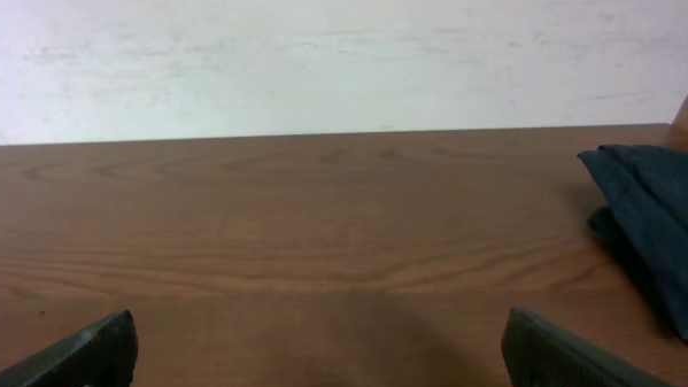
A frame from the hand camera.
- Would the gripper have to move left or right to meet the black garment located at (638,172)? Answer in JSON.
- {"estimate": "right"}
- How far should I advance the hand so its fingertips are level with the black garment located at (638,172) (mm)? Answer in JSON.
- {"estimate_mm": 231}
